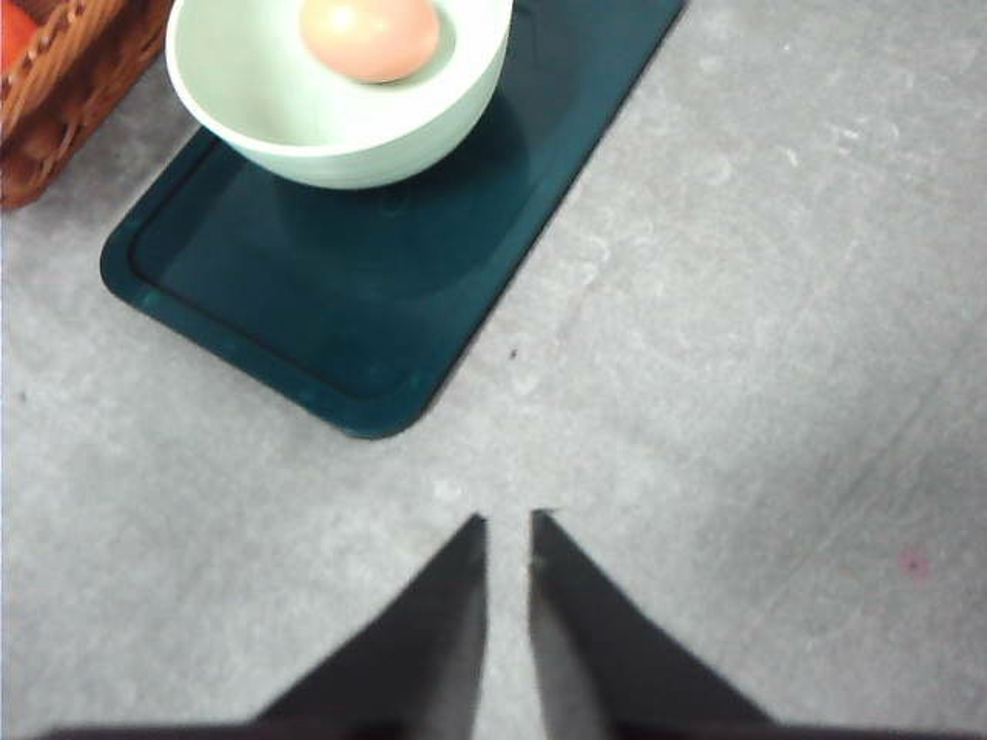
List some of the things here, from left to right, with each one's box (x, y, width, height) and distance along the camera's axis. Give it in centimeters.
brown wicker basket: [0, 0, 173, 208]; 30.2 cm
dark green tray: [102, 0, 580, 438]; 28.6 cm
light green bowl: [167, 0, 345, 190]; 29.4 cm
brown egg: [301, 0, 139, 83]; 27.7 cm

